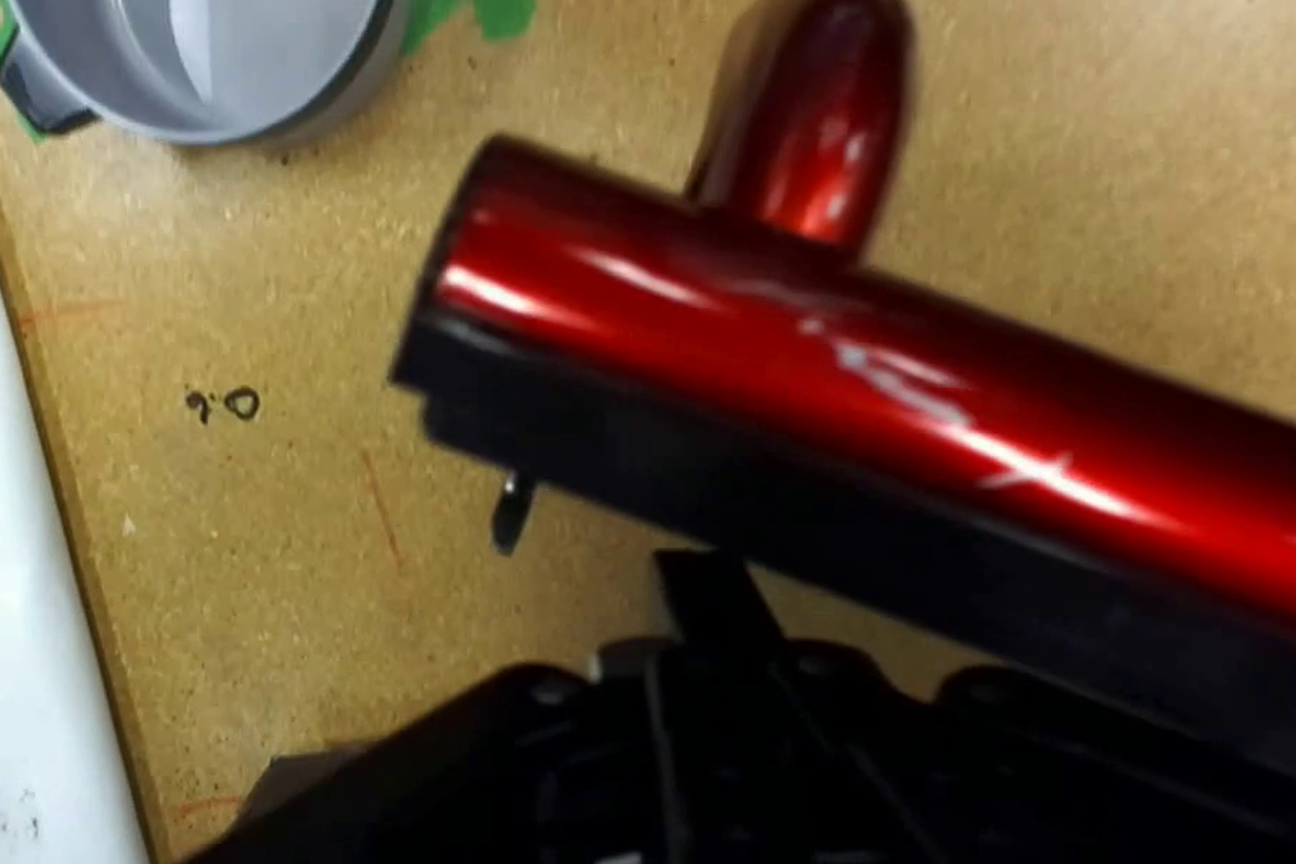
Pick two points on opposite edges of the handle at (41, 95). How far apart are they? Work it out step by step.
Actual size ≈ 3.2 cm
Edges: (2, 52), (71, 128)
Size in pixels = √((71 - 2)² + (128 - 52)²) = 103 px
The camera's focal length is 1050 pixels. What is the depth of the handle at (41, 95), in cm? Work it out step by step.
Depth = focal length · actual size / size in pixels = 1050 · 3.2 / 103 = 32.6 cm
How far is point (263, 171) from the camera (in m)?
0.39
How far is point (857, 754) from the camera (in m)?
0.10
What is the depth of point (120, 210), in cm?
39.6
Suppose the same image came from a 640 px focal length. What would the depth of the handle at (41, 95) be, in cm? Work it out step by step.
Depth = focal length · actual size / size in pixels = 640 · 3.2 / 103 = 19.9 cm
